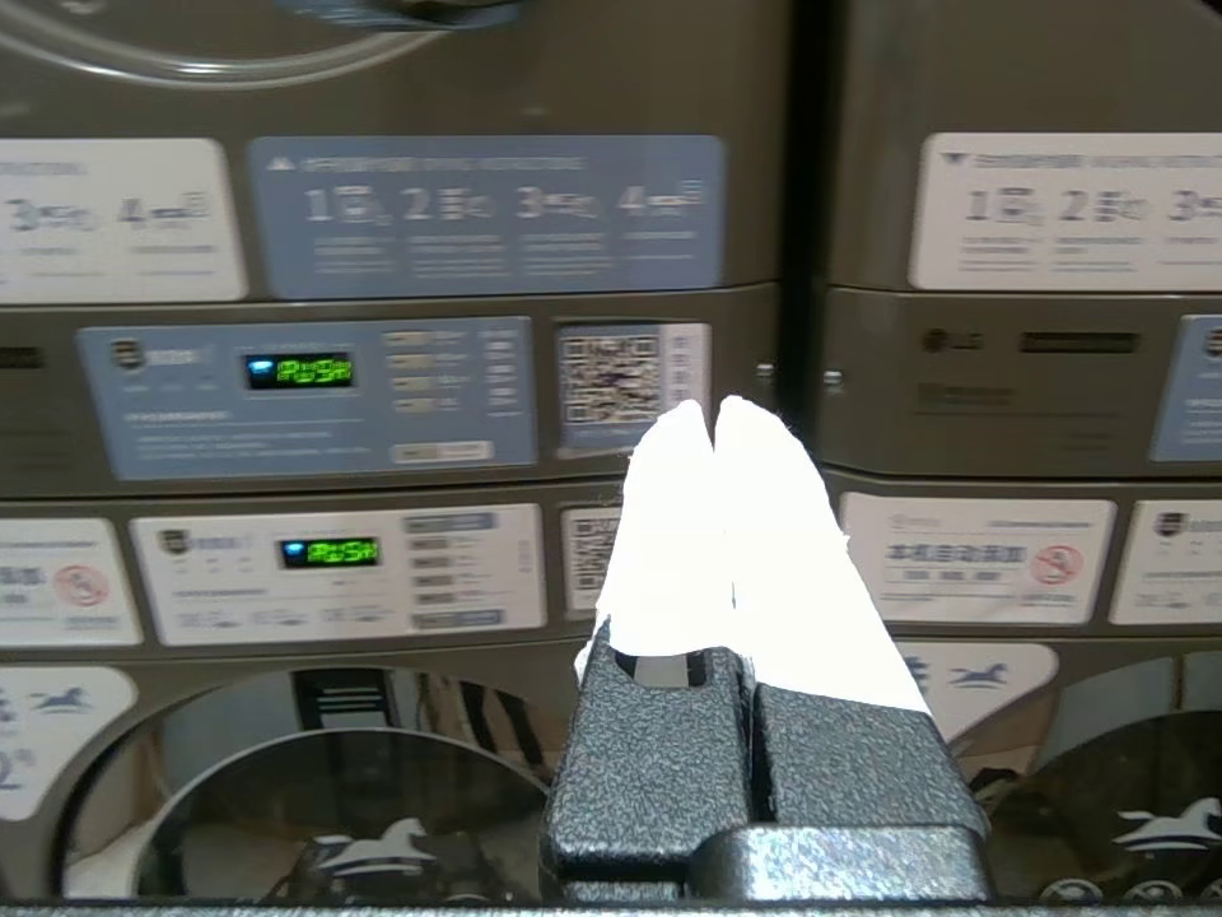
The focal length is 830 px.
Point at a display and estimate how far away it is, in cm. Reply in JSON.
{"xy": [275, 371], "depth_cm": 52.5}
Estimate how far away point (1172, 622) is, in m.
0.616
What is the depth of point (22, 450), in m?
0.535
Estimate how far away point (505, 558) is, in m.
0.592
